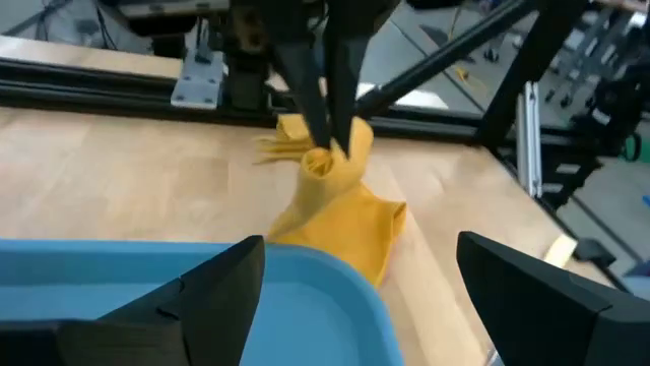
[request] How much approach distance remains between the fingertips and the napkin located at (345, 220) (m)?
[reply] Still 0.163 metres.
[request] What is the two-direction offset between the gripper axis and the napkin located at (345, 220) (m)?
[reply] It's 0.005 metres to the right and 0.070 metres down.
